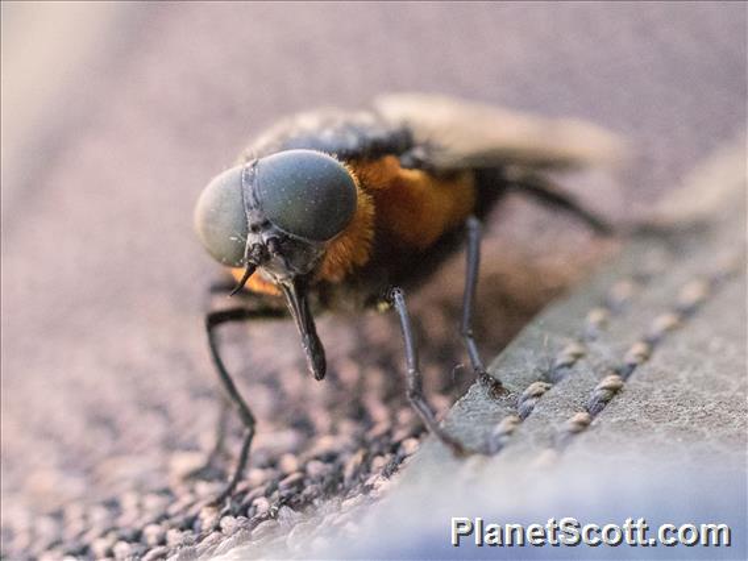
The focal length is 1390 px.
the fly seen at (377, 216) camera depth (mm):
39
